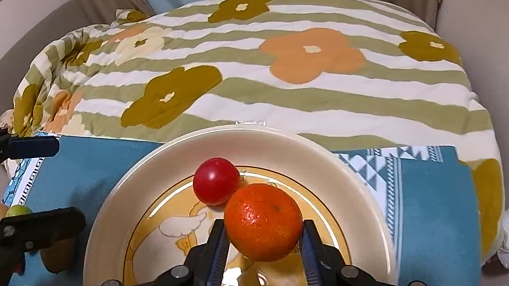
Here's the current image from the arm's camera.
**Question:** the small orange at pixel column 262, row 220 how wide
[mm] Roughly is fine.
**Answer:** 38 mm

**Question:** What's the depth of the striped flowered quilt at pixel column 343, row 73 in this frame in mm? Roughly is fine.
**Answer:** 515 mm

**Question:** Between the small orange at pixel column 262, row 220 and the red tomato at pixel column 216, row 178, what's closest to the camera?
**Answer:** the small orange

